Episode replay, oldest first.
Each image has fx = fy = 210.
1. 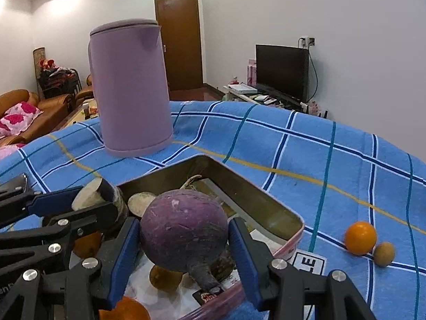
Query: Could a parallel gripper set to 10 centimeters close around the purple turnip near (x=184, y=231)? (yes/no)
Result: yes
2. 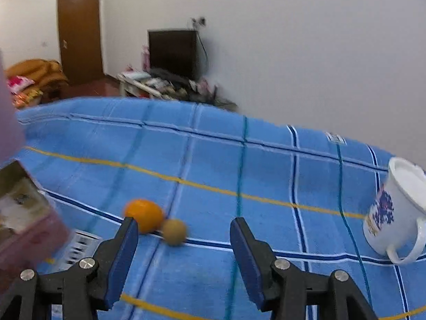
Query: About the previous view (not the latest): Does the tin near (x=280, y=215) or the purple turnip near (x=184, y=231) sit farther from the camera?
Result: the tin
